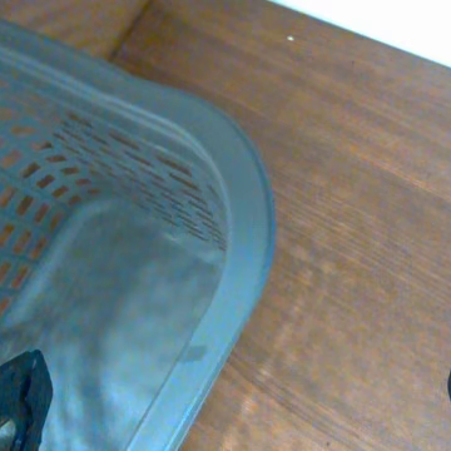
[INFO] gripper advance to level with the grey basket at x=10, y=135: 10.9 inches
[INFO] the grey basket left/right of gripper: left
